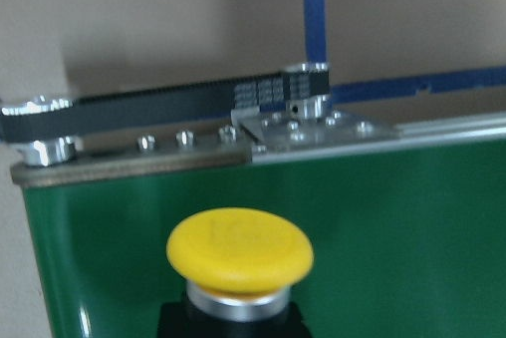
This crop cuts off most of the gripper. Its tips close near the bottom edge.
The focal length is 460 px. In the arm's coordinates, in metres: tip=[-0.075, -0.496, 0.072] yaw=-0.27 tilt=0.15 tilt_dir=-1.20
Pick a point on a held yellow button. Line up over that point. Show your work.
Held yellow button: pixel (239, 247)
Spot straight below the gripper: (202, 239)
Gap right in the image ≈ 0.000 m
Gap up in the image ≈ 0.040 m
Image right, in the arm's axes = (cos(yaw), sin(yaw)) = (cos(-0.27), sin(-0.27)) = (0.964, -0.267)
Image up, in the arm's axes = (-sin(yaw), cos(yaw)) = (0.267, 0.964)
Move = gap right × image right + gap up × image up = 0.000 × (0.964, -0.267) + 0.040 × (0.267, 0.964) = (0.011, 0.039) m
Target = tip + move = (-0.075, -0.496) + (0.011, 0.039) = (-0.064, -0.457) m
Length of the move = √(0.011² + 0.039²) = 0.041 m
Lined up before moving (within 0.02 m)? 0.041 ≥ 0.02, so no
